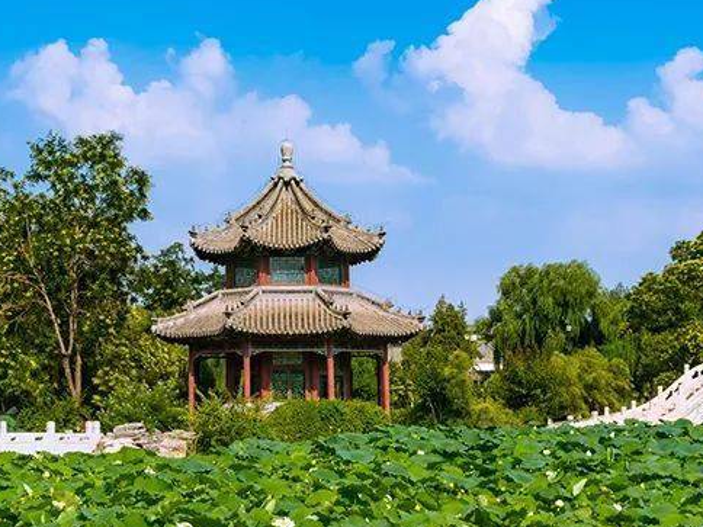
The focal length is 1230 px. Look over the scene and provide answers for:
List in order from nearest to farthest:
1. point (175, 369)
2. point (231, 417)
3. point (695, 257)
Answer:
point (231, 417) → point (175, 369) → point (695, 257)

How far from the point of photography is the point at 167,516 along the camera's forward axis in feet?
18.2

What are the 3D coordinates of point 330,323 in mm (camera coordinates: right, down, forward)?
(-466, 1393, 29049)

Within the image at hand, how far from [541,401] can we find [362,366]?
5.72 meters

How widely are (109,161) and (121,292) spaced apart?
134 inches

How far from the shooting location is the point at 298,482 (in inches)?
280

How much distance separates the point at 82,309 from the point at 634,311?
21497 millimetres

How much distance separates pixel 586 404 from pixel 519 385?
261 centimetres

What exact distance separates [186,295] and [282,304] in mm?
7670

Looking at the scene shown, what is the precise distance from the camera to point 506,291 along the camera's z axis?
46.3 metres

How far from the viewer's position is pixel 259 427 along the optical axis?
23413 mm

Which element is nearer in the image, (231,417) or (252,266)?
(231,417)

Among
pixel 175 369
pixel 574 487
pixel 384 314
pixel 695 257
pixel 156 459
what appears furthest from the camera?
pixel 695 257

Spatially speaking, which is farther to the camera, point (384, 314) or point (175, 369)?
point (175, 369)

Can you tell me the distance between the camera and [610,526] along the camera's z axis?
201 inches

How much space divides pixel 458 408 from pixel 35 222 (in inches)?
453

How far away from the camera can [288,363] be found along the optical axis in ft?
99.1

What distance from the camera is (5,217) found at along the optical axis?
1238 inches

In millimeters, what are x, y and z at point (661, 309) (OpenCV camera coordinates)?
(11018, 1675, 42812)

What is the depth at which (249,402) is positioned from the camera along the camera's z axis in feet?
88.9

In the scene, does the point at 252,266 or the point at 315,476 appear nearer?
the point at 315,476

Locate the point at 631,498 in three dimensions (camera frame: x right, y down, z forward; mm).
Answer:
(1462, 1237, 6337)

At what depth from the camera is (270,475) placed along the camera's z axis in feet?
24.6
